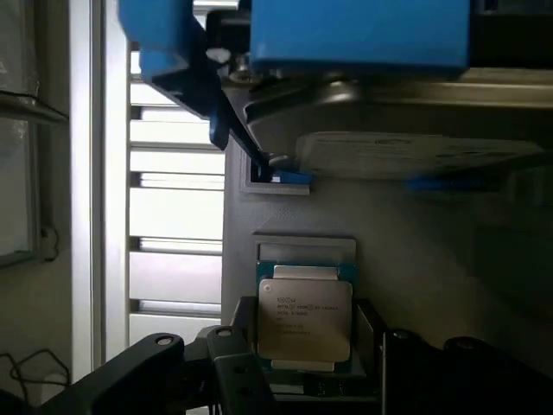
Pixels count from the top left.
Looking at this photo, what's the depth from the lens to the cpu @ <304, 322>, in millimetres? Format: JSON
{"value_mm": 142}

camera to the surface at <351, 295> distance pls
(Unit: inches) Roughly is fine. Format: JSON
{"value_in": 6}

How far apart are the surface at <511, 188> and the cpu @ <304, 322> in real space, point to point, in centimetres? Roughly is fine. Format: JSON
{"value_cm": 11}

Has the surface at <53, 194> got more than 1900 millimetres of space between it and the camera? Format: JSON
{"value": false}

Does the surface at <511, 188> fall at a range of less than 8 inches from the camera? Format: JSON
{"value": true}

